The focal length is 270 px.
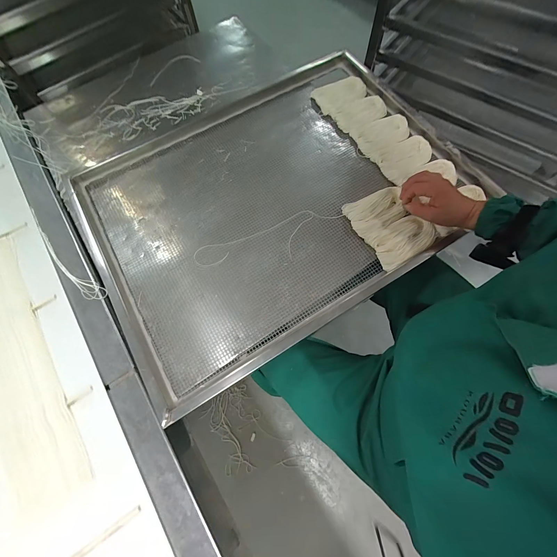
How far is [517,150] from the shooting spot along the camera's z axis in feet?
4.334

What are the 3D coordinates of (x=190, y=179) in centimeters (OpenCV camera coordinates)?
(-20.9, -23.5, 63.8)

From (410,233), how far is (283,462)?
0.933 m

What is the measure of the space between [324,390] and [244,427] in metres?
0.719

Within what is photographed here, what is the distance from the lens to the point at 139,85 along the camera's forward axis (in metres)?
0.780

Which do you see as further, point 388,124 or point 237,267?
point 388,124

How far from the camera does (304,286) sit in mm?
540

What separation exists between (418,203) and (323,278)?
0.236 metres

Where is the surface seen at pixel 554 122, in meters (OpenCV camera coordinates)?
(1.336, -0.754, 1.304)

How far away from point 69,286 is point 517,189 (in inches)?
72.89

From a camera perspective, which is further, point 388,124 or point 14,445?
point 388,124

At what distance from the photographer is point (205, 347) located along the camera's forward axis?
20.07 inches

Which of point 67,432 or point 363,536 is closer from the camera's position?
point 67,432

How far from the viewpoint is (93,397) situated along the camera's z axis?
0.460m

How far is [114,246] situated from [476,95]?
5.327ft

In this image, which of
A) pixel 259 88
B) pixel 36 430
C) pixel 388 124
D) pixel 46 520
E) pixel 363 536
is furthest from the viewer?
pixel 363 536

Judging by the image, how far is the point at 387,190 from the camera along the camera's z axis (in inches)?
23.65

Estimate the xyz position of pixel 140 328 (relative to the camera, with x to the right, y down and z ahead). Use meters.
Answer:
(-0.264, 0.096, 0.517)

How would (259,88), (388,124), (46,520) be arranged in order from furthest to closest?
(259,88) > (388,124) > (46,520)

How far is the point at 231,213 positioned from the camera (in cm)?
60.5

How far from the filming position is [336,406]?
18.30 inches

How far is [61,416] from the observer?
0.451m

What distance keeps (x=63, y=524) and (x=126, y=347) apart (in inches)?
10.23
